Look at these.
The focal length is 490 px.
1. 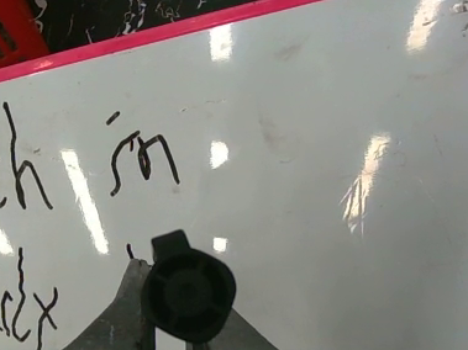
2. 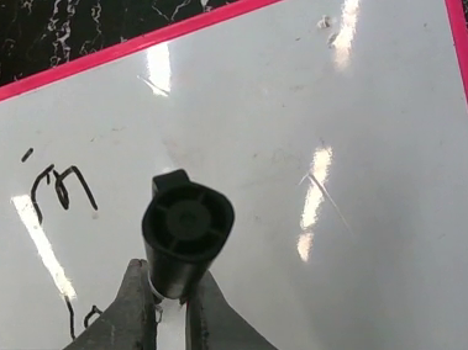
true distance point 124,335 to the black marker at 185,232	3.1 cm
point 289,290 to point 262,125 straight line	7.6 cm
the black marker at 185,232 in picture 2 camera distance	6.8 cm
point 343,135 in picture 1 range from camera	20.3 cm
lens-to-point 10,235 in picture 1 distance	22.6 cm
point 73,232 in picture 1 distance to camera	22.3 cm
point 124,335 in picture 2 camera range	8.6 cm
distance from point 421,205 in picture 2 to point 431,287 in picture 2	3.7 cm
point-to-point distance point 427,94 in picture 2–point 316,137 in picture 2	4.7 cm
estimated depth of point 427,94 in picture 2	21.1 cm
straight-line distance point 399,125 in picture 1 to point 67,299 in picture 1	17.1 cm
